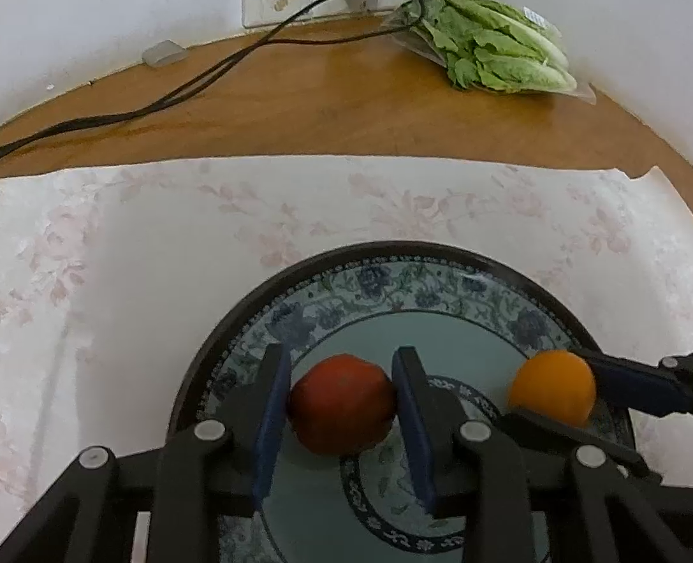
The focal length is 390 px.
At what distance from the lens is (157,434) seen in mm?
119

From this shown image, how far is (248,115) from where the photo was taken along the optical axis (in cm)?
24.6

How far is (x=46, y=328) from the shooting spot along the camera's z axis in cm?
13.1

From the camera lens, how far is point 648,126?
41.6 centimetres

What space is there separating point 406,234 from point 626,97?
50.9 cm

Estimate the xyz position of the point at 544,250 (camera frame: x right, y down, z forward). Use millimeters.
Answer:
(112, -16, 203)

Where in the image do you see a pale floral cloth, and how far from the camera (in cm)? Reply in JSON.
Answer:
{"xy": [36, 280], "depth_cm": 14.2}

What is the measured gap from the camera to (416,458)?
0.083 metres

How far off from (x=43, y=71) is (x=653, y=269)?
496 millimetres

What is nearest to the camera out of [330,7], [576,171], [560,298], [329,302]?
[329,302]

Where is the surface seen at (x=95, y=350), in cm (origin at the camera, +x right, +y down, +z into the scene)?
(-9.9, 2.9, 13.1)

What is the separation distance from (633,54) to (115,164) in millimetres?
632

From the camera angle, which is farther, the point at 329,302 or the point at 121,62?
the point at 121,62

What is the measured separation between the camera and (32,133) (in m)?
0.212

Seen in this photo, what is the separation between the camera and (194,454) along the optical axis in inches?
2.76

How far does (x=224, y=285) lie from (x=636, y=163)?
0.417 m

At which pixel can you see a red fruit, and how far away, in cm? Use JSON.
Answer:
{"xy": [343, 412], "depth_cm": 10.6}

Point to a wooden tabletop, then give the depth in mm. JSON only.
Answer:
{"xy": [329, 108], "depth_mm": 264}

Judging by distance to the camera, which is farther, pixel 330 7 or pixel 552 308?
pixel 330 7

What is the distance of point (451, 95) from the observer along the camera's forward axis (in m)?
0.312
